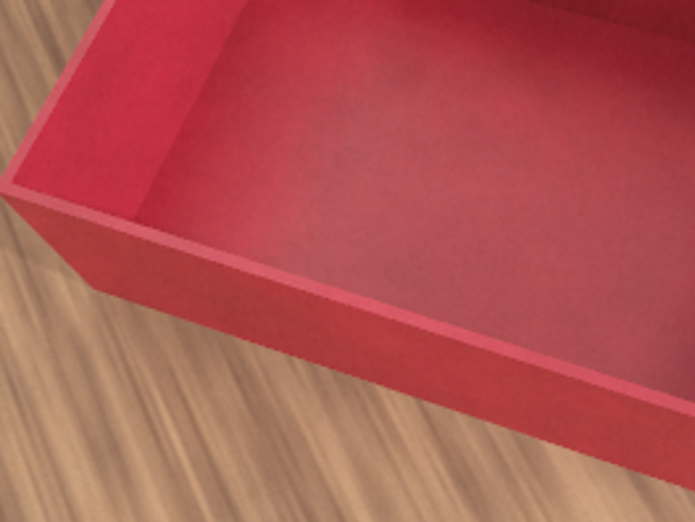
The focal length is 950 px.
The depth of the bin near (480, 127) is 292 millimetres.
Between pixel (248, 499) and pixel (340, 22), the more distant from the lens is pixel (340, 22).
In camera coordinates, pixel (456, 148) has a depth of 290 millimetres.
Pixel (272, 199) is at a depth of 291 millimetres.
